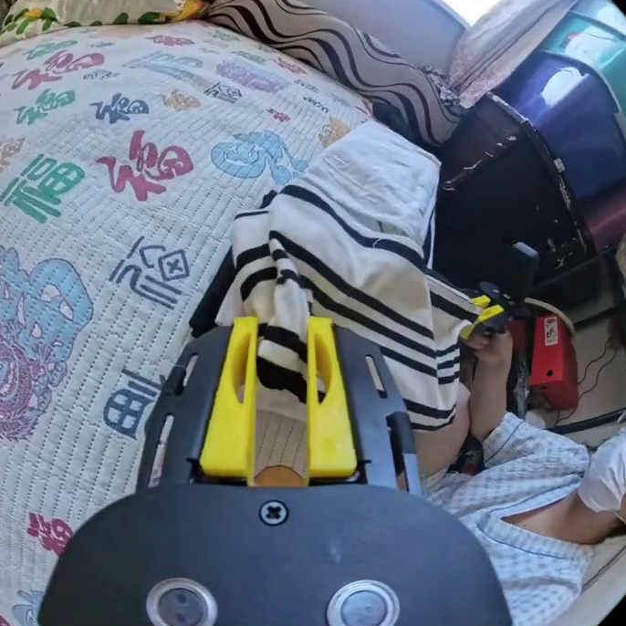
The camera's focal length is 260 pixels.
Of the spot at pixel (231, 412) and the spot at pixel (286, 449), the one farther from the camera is the spot at pixel (286, 449).
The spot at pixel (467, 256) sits 74.2 centimetres from the camera.
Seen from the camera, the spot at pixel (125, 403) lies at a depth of 16.8 centimetres.
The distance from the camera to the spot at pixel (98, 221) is 19.3 centimetres.
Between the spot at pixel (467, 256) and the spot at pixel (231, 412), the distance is 87.9 centimetres.
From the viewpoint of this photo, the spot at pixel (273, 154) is 35.2 centimetres away.
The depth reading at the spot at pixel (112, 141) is 21.9 centimetres.
